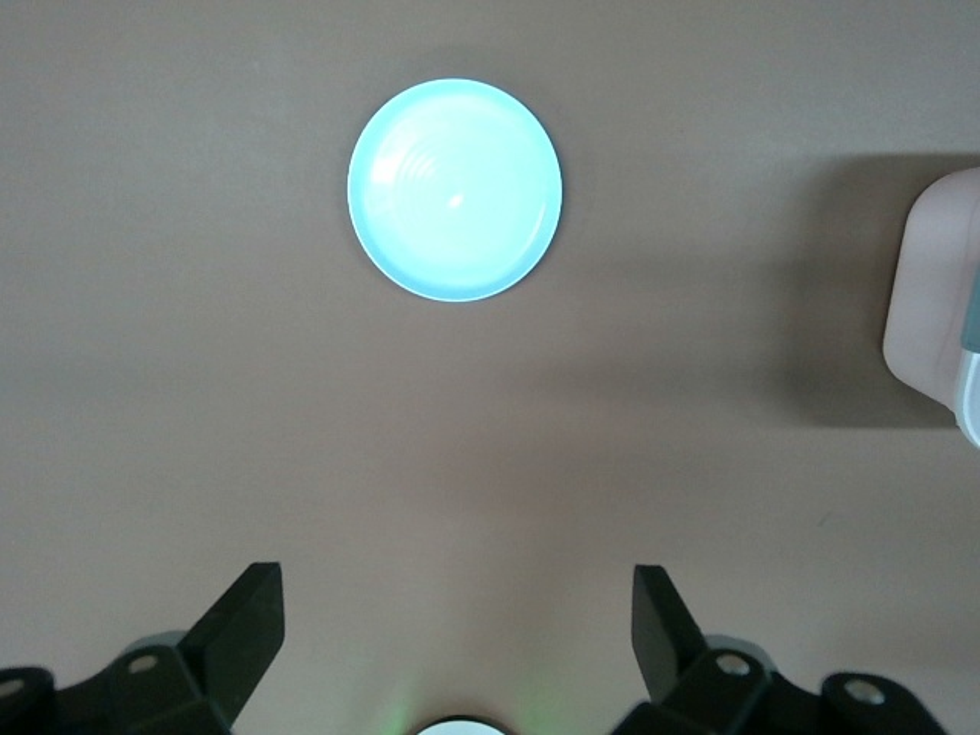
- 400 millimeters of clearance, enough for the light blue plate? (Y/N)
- Y
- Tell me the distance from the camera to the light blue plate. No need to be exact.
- 520 millimeters
